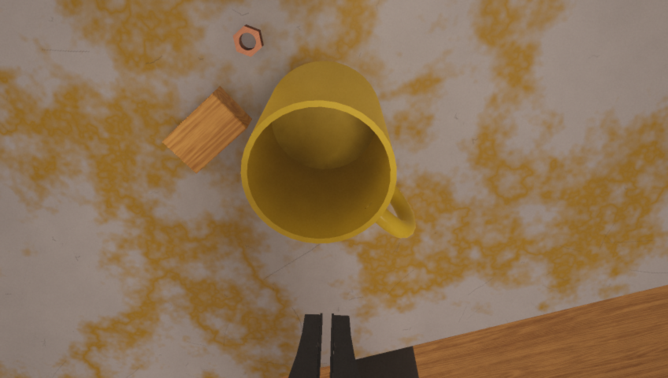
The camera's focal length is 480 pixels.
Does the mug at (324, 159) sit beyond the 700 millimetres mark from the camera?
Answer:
nope
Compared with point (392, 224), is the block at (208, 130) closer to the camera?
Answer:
nope
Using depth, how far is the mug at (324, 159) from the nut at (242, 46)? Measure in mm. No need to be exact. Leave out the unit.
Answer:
90
